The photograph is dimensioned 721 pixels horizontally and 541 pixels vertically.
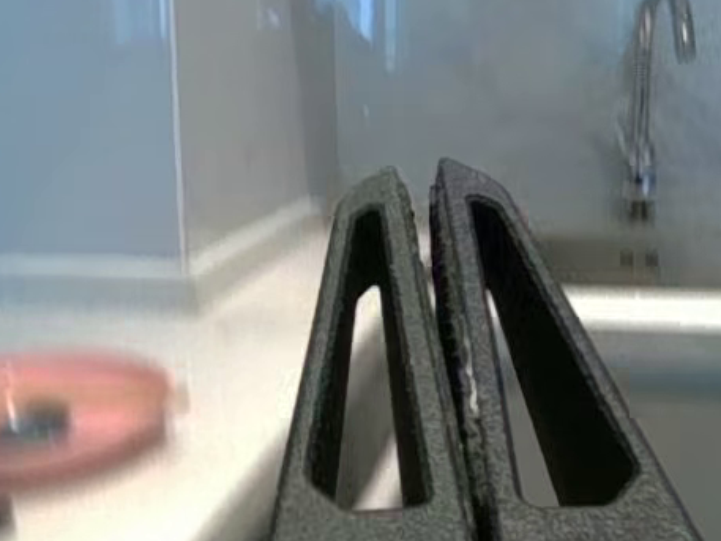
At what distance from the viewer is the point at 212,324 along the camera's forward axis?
35.88 inches

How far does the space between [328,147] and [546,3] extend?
367 mm

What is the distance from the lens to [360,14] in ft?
4.902

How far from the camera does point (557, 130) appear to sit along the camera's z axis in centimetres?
147.5

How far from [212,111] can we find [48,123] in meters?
0.158

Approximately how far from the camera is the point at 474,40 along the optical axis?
1468mm

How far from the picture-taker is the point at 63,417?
619mm

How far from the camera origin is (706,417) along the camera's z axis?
3.092ft

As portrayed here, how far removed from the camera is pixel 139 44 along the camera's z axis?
926 mm

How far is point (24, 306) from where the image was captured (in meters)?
0.991

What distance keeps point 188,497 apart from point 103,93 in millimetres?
515

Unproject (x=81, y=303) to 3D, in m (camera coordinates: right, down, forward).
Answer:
(-0.272, 0.032, 0.983)

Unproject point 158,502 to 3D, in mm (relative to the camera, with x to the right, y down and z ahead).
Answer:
(-108, 123, 541)

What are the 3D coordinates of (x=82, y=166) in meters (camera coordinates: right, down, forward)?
(-0.268, -0.100, 0.969)

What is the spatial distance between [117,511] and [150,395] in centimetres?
14.6

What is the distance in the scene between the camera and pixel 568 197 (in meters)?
1.496

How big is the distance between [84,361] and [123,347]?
0.444 feet
